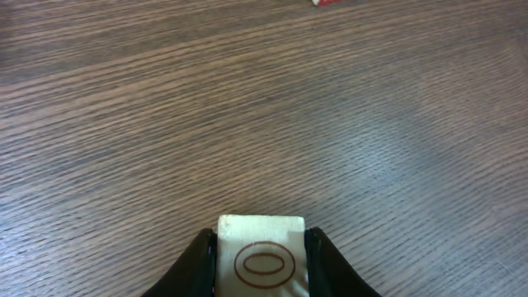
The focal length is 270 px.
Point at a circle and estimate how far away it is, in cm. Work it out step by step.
Pixel: (256, 255)
Endpoints: (242, 264), (285, 264)
Apparent size = 285 - 242 = 43 px
True size: about 1.4 cm
Distance from the camera = focal length * true size / apparent size = 270 * 1.4 / 43 = 8.8 cm
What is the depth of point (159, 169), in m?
0.113
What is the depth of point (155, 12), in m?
0.123
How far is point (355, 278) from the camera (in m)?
0.061
